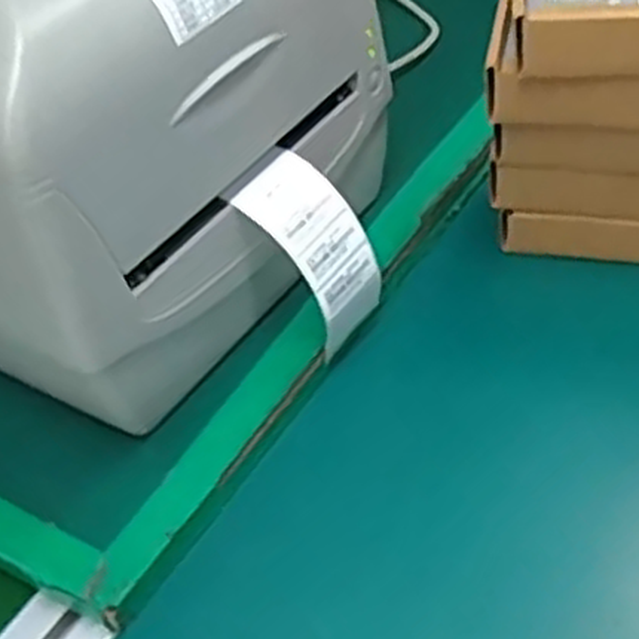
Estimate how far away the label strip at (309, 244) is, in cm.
42.6
